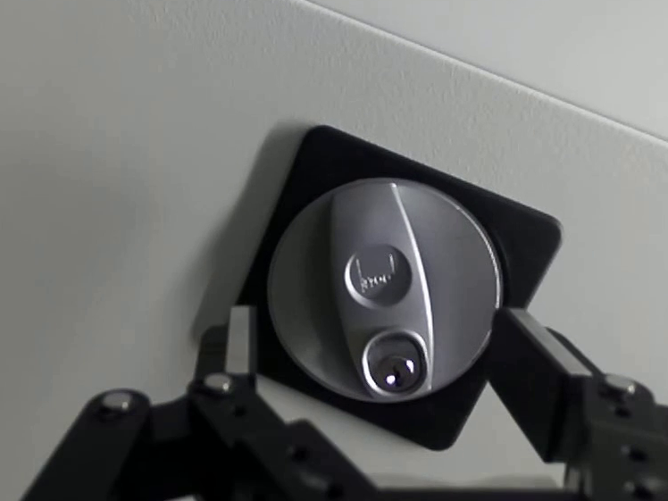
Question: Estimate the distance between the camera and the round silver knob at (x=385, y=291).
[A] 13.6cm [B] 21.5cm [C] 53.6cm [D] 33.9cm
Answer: [B]

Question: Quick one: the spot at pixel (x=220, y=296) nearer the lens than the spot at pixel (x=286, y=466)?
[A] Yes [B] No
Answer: [B]

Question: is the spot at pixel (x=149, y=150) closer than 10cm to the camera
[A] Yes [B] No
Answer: [B]

